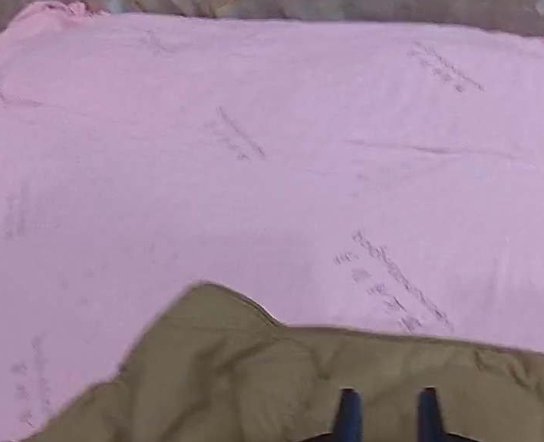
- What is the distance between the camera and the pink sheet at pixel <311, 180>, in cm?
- That's 36.3 cm.
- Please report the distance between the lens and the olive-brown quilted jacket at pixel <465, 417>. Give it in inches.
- Somewhere near 5.3 in.
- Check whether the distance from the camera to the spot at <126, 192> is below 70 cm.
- yes
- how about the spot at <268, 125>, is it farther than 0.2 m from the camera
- yes
